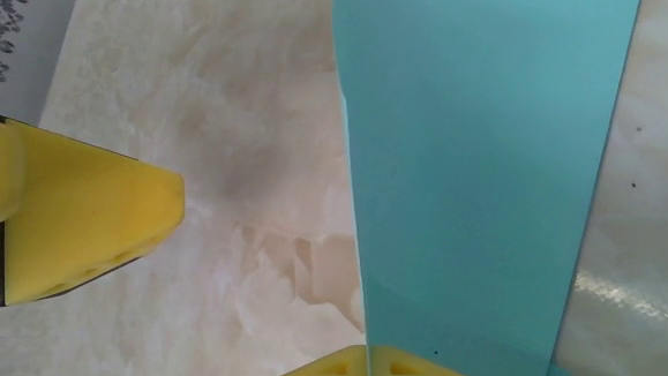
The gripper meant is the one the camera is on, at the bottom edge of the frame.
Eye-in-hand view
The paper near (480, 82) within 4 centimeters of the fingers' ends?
no
